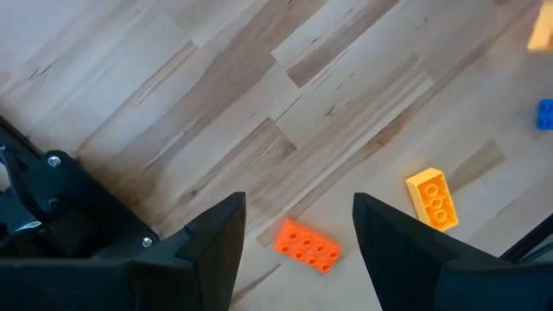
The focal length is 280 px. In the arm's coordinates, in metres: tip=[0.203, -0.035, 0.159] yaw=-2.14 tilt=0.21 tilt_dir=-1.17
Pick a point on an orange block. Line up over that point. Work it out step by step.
Orange block: pixel (300, 242)
Where the gripper would land: (268, 147)
Error right in the picture ≈ 0.030 m
Error up in the picture ≈ -0.096 m
Picture right, in the arm's axes = (cos(yaw), sin(yaw)) = (cos(-2.14), sin(-2.14)) = (-0.539, -0.842)
Picture up, in the arm's axes = (-sin(yaw), cos(yaw)) = (0.842, -0.539)
Move = error right × picture right + error up × picture up = 0.030 × (-0.539, -0.842) + (-0.096) × (0.842, -0.539) = (-0.097, 0.026) m
Target = tip + move = (0.203, -0.035) + (-0.097, 0.026) = (0.106, -0.009) m
Length of the move = √((-0.097)² + 0.026²) = 0.100 m
Already lined up (within 0.02 m)? 0.100 ≥ 0.02, so no
